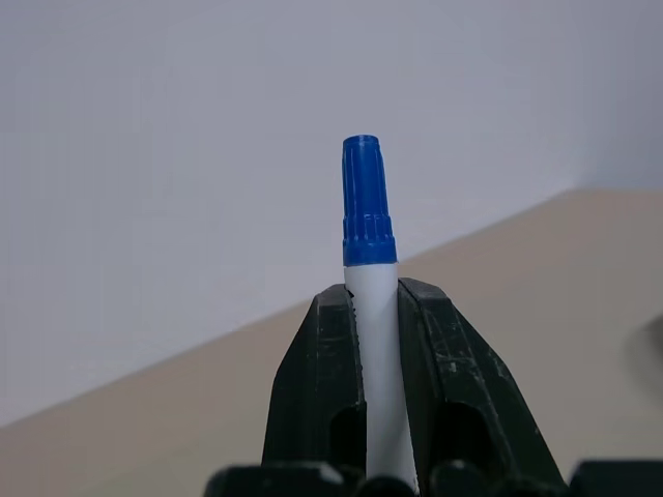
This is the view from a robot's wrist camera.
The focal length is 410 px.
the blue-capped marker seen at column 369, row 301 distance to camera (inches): 4
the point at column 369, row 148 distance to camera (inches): 4
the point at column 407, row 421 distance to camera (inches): 3
